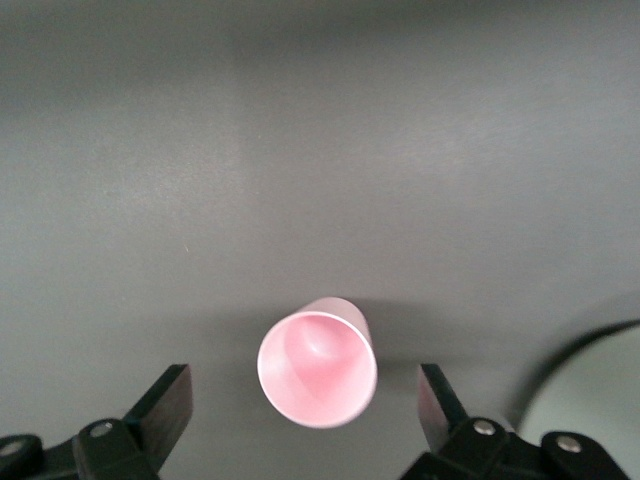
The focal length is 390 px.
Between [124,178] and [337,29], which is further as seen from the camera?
[124,178]

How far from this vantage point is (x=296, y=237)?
325 millimetres

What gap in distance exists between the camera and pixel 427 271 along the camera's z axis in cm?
31.0

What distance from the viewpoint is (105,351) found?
1.193 feet

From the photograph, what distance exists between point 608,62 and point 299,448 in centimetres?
39.2

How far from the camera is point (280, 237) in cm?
32.8

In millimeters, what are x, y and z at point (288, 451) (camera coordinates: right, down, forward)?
(-30, 186, 341)

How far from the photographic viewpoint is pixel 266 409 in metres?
0.342

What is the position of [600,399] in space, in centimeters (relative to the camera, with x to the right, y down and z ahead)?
(16.6, 9.5, 22.9)

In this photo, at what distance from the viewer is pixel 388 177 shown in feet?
1.016

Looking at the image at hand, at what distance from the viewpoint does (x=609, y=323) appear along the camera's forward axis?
290 millimetres

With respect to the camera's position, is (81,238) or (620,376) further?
(81,238)

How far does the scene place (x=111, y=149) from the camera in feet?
1.141

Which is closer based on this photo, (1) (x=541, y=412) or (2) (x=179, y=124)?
(1) (x=541, y=412)

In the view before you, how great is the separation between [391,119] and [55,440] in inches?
17.34

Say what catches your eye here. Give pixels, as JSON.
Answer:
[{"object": "cup", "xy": [317, 370]}]

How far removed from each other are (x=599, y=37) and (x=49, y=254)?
19.54 inches

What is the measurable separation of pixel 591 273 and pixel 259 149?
0.913 ft
